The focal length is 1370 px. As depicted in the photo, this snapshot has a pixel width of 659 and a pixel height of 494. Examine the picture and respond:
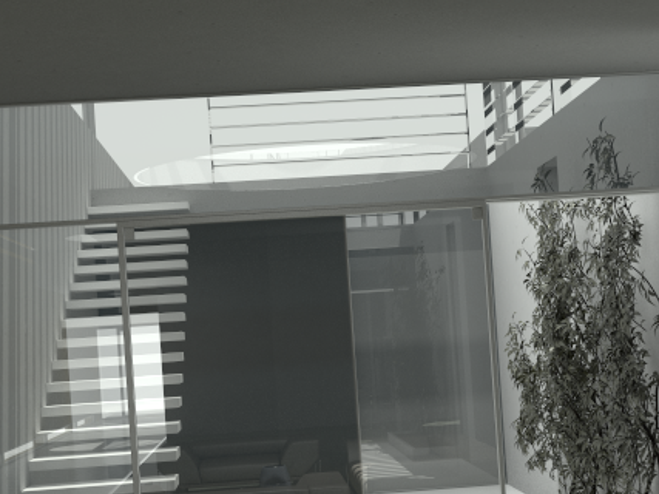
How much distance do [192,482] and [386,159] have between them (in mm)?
1829

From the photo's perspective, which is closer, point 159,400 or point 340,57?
point 340,57

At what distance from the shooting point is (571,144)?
6794 mm

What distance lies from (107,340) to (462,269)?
5.75ft

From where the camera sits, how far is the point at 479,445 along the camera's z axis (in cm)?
662

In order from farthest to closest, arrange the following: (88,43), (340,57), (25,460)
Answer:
1. (25,460)
2. (340,57)
3. (88,43)

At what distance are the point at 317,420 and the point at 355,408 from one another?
20 centimetres

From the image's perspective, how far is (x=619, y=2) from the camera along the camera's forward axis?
5340 millimetres

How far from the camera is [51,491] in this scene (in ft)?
21.5

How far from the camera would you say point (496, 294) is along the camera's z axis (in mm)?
12803

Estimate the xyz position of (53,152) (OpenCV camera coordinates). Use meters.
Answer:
(-1.33, -0.45, 6.66)

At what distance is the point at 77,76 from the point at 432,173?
1.78m

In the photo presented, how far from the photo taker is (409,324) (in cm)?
665

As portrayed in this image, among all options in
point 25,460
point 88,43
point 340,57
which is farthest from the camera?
point 25,460

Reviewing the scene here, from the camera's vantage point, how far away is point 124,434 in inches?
259

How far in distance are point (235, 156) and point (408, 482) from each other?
179cm

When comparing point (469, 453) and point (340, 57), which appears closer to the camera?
point (340, 57)

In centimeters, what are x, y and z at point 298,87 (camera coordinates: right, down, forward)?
(-15, -77, 669)

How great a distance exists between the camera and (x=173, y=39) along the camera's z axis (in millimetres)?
5510

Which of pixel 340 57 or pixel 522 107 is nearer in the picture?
pixel 340 57

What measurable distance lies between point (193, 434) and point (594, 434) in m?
3.05

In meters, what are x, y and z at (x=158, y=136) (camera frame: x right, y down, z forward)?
(-0.83, -0.53, 6.69)

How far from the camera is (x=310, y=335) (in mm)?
6618
